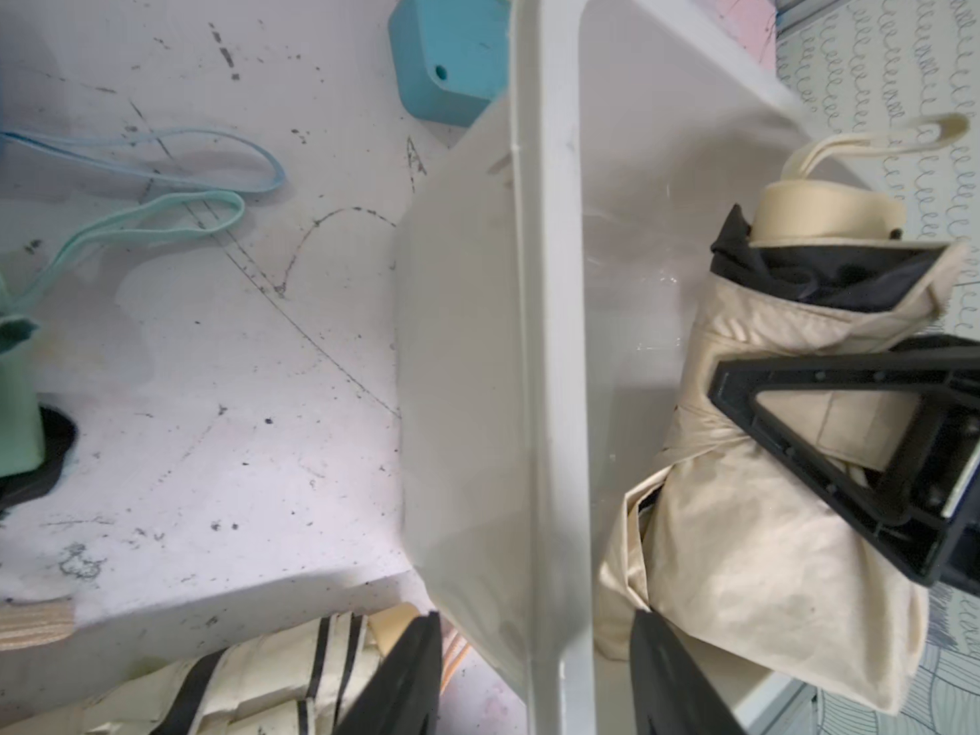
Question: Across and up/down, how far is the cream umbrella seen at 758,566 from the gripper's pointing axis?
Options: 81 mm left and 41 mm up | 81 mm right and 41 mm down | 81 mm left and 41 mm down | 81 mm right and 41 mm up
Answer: 81 mm right and 41 mm down

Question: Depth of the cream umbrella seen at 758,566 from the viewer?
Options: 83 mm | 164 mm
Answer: 164 mm

